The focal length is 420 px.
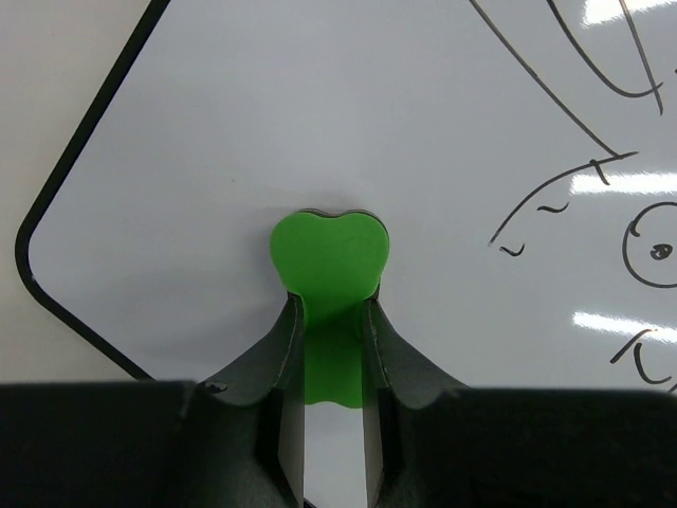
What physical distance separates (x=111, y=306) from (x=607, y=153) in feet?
0.645

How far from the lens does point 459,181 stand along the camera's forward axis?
0.492 feet

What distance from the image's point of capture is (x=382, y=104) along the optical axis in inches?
5.70

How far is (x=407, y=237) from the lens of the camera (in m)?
0.155

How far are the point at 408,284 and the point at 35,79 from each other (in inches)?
6.15

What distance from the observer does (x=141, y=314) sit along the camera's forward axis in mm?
167

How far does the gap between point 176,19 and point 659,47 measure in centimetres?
16.3

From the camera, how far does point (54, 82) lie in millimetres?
149

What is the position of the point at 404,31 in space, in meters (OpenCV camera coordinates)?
(0.021, -0.077, 0.139)

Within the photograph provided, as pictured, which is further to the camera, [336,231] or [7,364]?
[7,364]

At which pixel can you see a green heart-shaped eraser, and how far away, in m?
[328,249], 0.137 m

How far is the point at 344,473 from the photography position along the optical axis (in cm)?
18.3

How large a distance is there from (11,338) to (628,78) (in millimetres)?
261

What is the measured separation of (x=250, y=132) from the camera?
0.149m

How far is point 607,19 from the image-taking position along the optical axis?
0.445 ft

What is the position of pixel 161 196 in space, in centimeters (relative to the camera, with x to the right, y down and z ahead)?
(-6.8, -2.4, 15.6)
